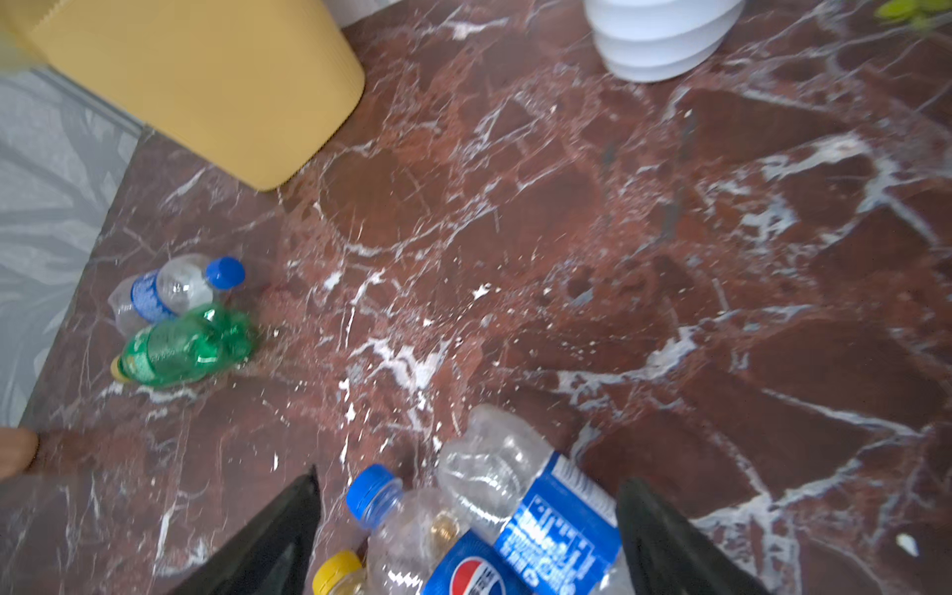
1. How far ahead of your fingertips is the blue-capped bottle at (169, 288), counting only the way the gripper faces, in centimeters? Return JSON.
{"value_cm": 24.8}
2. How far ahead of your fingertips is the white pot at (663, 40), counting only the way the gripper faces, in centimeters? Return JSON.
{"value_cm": 21.0}
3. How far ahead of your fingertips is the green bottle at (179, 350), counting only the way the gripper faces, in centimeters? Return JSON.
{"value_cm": 19.0}
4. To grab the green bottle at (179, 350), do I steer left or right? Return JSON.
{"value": "left"}
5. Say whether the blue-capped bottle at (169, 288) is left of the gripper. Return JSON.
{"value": true}
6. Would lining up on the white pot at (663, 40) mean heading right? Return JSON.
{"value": true}
